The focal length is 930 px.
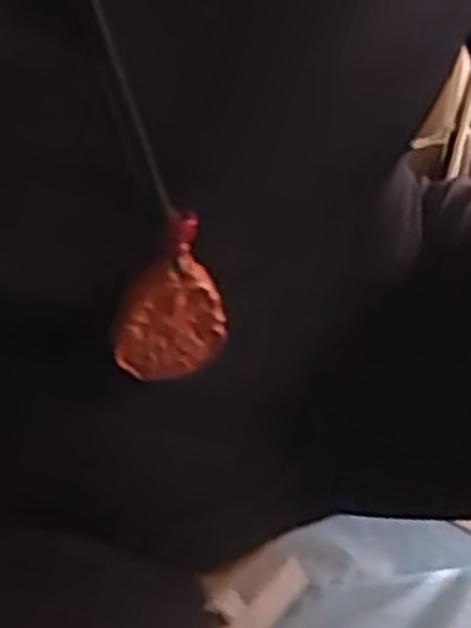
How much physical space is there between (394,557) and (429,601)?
42 mm

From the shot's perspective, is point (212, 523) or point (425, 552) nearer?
point (212, 523)

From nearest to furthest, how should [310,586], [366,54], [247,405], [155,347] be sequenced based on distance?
[366,54] → [155,347] → [247,405] → [310,586]

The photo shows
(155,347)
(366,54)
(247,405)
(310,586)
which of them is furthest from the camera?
(310,586)

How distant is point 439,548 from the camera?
2.480ft

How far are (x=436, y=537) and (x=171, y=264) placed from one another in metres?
0.570

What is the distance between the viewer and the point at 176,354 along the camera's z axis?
0.939 feet

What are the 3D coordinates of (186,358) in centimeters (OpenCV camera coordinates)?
(-1.5, 1.4, 28.7)

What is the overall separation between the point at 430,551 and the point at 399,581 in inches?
1.63

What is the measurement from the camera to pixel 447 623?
70.7 cm

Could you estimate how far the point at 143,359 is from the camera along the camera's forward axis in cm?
28.3

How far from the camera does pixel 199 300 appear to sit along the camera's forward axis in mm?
276

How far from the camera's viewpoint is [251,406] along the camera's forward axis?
1.217 ft

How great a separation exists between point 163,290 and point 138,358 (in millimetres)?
26

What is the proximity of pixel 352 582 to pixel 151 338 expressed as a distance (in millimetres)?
503

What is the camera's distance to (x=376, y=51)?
0.251m

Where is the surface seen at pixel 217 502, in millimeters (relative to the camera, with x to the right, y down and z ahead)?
(-7, 77, 373)

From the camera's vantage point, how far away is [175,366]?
288 millimetres

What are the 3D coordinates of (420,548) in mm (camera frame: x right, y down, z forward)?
(149, 191, 752)

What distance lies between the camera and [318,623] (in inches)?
27.62

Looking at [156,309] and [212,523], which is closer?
[156,309]

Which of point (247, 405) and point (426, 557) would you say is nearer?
point (247, 405)
